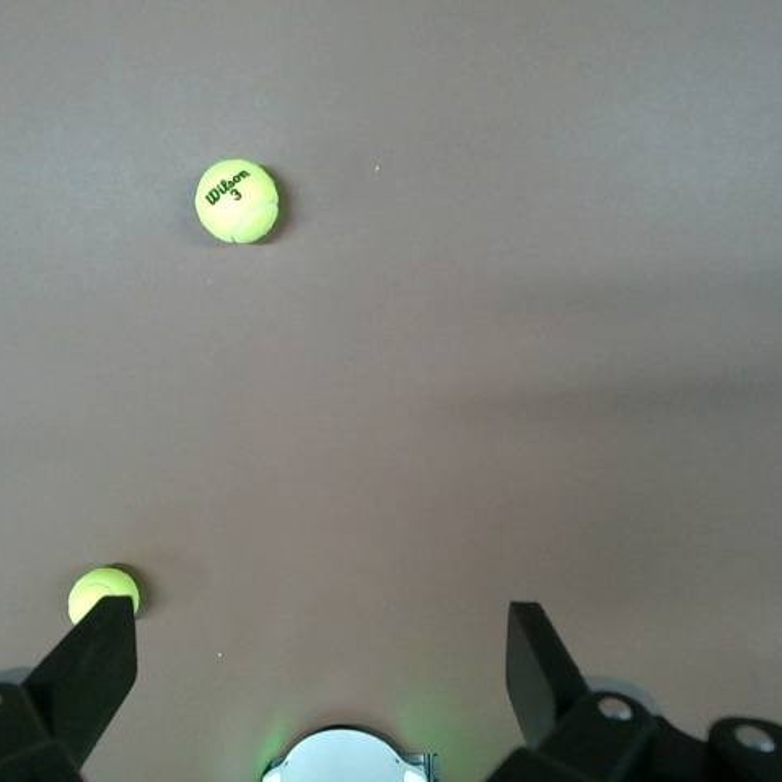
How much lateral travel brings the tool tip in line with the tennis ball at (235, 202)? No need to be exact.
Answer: left: 9 cm
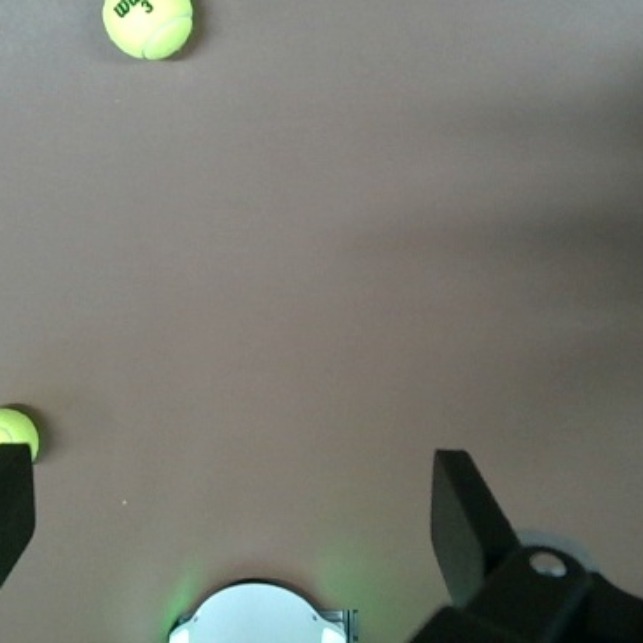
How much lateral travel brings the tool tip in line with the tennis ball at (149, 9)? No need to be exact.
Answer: left: 8 cm
